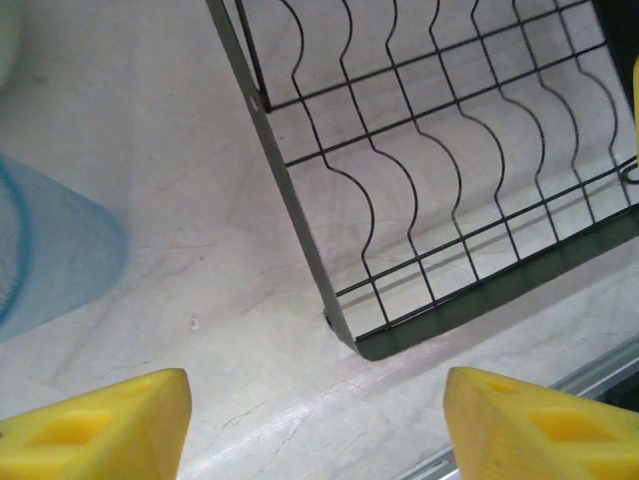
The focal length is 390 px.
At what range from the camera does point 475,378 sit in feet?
0.27

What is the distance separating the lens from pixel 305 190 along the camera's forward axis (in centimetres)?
27.8

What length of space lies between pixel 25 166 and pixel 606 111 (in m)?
0.44

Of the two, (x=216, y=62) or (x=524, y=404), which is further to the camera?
(x=216, y=62)

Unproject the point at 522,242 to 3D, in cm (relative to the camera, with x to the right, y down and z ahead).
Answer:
(16.4, 0.1, 30.6)

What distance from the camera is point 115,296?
0.833 feet

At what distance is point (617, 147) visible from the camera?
324 mm

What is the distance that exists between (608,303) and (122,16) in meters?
0.42

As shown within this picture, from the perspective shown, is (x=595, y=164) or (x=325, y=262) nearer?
(x=325, y=262)

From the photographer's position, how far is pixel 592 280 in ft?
1.04

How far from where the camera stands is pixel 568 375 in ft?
1.01

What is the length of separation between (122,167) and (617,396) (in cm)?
41.1

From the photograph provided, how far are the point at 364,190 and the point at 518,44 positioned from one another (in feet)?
0.59

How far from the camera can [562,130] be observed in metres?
0.32

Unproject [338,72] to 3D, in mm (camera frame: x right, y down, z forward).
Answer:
(18, -123, 285)

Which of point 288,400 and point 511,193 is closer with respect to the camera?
point 288,400

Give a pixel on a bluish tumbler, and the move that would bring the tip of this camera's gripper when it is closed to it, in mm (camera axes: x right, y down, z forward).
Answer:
[50,255], offset (-169, -26, 155)

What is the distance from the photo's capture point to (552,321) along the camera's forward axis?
1.010 ft
